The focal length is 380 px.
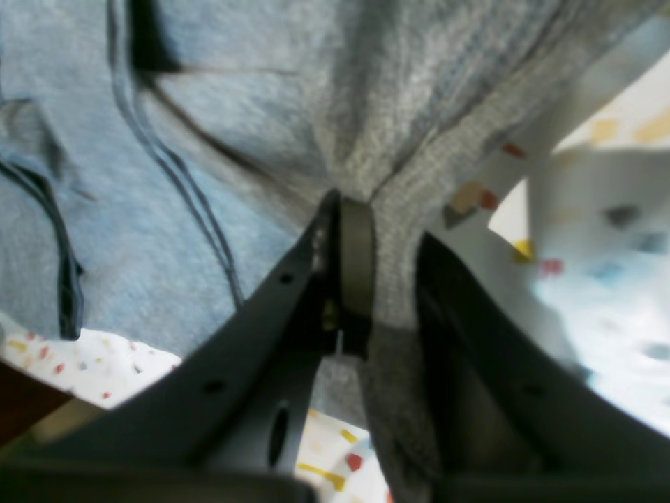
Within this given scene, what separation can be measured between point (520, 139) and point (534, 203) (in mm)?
20

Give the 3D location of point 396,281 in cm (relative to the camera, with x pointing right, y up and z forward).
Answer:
(1.5, -0.7, 9.1)

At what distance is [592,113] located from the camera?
93 mm

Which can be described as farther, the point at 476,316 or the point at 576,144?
the point at 576,144

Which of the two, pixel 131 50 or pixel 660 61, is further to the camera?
pixel 131 50

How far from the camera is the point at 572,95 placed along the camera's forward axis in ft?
0.301

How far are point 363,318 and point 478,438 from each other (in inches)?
1.52

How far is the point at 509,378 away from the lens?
0.057 meters

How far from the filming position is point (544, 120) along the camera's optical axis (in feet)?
0.320

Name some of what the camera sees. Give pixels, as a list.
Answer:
- shirt (202, 105)

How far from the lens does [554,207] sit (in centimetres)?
10.7

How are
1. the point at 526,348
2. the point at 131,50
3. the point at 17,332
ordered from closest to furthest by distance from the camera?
the point at 526,348
the point at 131,50
the point at 17,332

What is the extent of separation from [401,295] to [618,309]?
0.073 m

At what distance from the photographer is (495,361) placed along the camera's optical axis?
6.1 centimetres

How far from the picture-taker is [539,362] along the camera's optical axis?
60 millimetres

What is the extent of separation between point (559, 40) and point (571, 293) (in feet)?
0.238

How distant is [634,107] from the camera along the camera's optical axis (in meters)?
0.089

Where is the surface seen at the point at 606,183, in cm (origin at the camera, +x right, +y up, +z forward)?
(7.4, 1.9, 9.8)
